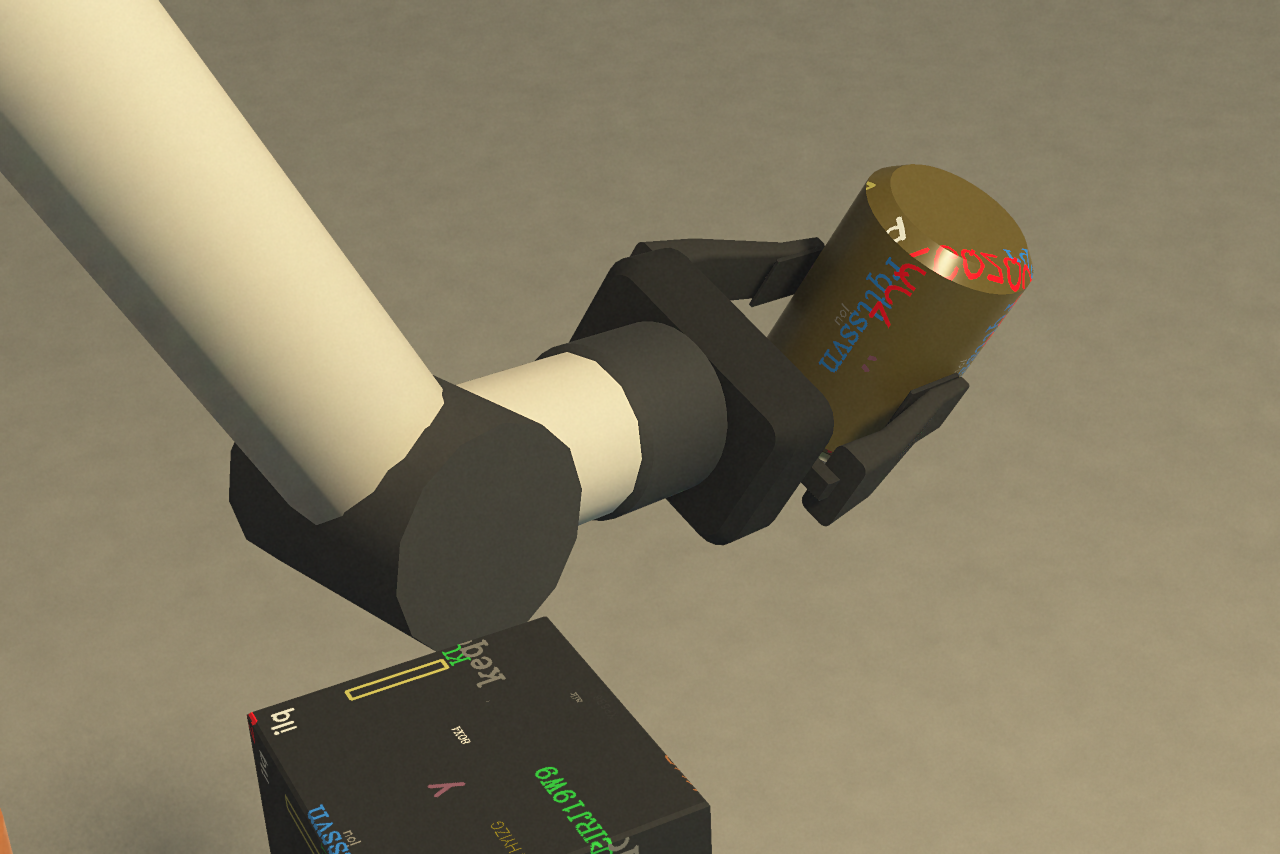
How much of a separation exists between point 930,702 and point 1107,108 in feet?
4.838

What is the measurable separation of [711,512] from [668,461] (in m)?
0.041

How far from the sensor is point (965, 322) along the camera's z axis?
0.672 metres

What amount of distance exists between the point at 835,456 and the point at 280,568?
1411mm

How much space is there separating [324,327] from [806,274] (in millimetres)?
280

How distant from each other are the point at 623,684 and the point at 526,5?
198.5 centimetres

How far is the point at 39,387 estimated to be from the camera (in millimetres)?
2327

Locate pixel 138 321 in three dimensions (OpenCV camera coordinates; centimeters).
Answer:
(-11.6, -2.4, 46.6)

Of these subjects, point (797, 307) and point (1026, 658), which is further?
point (1026, 658)

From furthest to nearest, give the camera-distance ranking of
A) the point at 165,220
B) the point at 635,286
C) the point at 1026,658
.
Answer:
the point at 1026,658 > the point at 635,286 > the point at 165,220

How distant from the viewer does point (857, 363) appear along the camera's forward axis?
685 millimetres

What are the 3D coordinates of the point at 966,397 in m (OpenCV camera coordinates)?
(0.360, -0.033, 2.214)

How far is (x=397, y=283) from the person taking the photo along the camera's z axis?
2534 mm

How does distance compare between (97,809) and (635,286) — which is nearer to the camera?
(635,286)

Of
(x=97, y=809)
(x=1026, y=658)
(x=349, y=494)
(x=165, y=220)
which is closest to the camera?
(x=165, y=220)

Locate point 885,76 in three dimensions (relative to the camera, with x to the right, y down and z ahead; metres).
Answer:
(0.381, -0.544, 3.119)

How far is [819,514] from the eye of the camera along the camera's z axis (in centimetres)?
63.8

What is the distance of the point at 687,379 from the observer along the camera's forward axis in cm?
59.3

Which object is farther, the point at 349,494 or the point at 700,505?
the point at 700,505

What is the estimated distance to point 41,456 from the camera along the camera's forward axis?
2.186 m

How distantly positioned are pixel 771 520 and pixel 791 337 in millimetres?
92

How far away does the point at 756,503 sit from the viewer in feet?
2.012

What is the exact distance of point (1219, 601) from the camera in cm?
185.5
